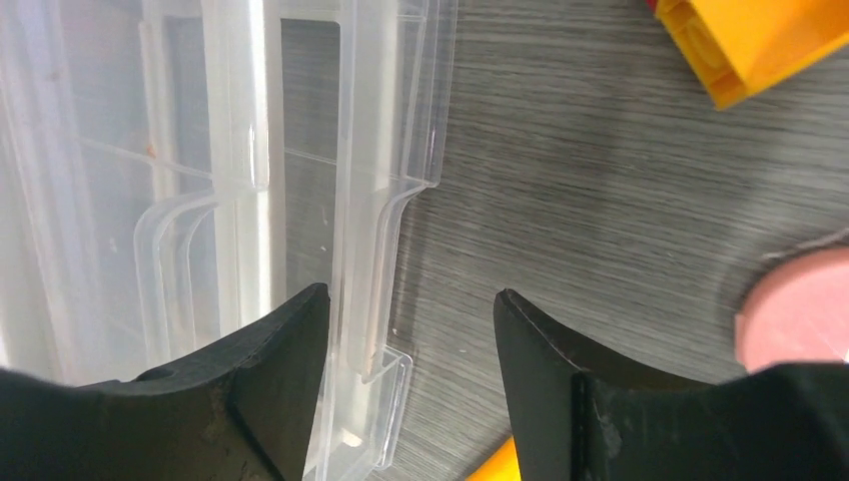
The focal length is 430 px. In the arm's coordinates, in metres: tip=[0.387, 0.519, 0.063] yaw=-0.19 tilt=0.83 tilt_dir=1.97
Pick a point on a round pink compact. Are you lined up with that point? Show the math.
Round pink compact: pixel (794, 313)
Spot straight below the gripper: (463, 270)
Error right in the image ≈ 0.108 m
Error up in the image ≈ 0.006 m (as if seen from straight overhead; perspective puts the point's pixel below the landing spot)
Image right, in the arm's axes = (cos(yaw), sin(yaw)) = (cos(-0.19), sin(-0.19)) = (0.982, -0.189)
Image up, in the arm's axes = (-sin(yaw), cos(yaw)) = (0.189, 0.982)
Move = error right × image right + error up × image up = 0.108 × (0.982, -0.189) + 0.006 × (0.189, 0.982) = (0.107, -0.015) m
Target = tip + move = (0.387, 0.519) + (0.107, -0.015) = (0.494, 0.504) m
Distance to move = √(0.107² + (-0.015)²) = 0.108 m
Lined up (within 0.02 m)? 0.108 ≥ 0.02, so no
